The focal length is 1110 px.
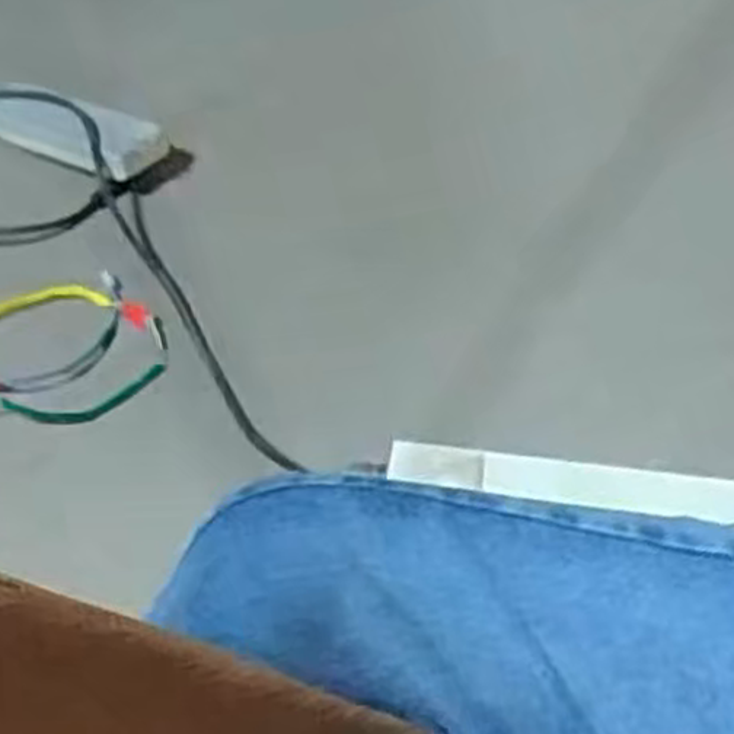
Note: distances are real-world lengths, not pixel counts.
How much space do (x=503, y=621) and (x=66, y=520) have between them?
24.44 inches

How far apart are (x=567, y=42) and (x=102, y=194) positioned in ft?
2.39

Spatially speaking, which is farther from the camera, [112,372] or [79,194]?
[79,194]

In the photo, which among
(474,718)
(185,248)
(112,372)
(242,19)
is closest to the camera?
(474,718)

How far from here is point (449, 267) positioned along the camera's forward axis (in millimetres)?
1469

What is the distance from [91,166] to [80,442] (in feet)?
0.99

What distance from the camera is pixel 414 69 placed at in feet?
4.74

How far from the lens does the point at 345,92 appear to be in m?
1.44

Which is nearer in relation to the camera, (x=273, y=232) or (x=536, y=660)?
(x=536, y=660)

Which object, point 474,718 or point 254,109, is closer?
point 474,718

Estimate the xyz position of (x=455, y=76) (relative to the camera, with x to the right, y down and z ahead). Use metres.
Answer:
(0.114, -0.375, 1.468)

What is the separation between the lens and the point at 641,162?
5.268ft

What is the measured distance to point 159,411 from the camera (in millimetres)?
921

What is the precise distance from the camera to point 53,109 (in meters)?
1.09

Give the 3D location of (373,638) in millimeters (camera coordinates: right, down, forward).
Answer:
(2, 88, 356)

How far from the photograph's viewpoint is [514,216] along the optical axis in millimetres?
1544

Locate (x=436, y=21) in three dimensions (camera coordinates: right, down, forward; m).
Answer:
(0.088, -0.438, 1.443)

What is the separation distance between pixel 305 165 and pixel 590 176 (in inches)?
16.25

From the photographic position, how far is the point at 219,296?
1293 mm

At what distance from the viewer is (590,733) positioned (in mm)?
347

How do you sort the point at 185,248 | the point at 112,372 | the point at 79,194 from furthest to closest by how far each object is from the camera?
the point at 185,248
the point at 79,194
the point at 112,372

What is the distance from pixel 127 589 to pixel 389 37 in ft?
2.65

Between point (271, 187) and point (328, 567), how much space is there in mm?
1107
